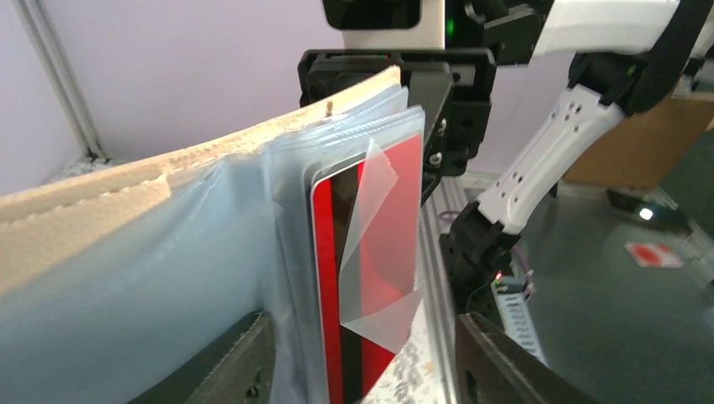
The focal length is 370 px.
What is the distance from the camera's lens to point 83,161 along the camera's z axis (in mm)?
759

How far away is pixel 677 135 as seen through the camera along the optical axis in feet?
2.518

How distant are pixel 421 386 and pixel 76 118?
82.0 cm

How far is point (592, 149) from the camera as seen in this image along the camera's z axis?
0.787 meters

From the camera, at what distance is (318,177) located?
8.7cm

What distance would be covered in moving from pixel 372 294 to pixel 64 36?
823 millimetres

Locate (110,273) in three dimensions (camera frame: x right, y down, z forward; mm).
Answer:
(-44, 13, 65)

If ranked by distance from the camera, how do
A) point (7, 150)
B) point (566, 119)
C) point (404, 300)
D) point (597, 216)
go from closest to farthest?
point (404, 300) < point (566, 119) < point (7, 150) < point (597, 216)

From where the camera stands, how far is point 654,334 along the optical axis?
564 mm

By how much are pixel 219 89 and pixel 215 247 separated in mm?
722

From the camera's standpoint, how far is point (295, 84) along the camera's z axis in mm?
711

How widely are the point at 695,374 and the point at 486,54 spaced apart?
0.632 m

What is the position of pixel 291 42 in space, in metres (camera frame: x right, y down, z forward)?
(-0.121, -0.288, 0.660)

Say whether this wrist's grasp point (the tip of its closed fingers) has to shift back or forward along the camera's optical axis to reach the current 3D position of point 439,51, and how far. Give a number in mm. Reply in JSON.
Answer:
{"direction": "forward", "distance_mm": 87}

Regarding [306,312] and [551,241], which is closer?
[306,312]

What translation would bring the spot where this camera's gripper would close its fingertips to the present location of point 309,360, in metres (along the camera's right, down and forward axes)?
(-0.016, 0.011, 0.008)

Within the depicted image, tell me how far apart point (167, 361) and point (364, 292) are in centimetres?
5.5

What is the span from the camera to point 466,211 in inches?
20.75

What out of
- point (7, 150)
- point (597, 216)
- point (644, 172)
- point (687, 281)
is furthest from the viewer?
point (644, 172)

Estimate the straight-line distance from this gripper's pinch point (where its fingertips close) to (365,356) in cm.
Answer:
2.7

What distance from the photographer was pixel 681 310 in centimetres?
60.3

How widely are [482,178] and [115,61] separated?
792mm

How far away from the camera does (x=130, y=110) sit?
74.5 cm

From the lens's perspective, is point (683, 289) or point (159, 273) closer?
point (159, 273)

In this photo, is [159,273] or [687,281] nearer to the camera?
[159,273]

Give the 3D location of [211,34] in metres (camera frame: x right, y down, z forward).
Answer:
(-0.264, -0.299, 0.651)

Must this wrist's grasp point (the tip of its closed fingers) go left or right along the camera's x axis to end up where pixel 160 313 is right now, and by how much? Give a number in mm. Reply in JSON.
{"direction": "left", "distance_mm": 41}
